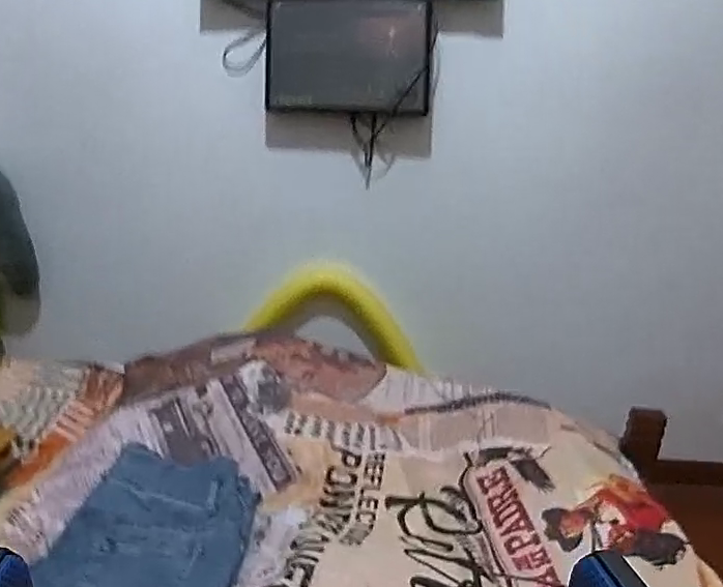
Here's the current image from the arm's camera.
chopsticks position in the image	chopsticks not visible
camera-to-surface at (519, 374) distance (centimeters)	171
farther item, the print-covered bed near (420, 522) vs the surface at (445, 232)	surface at (445, 232)
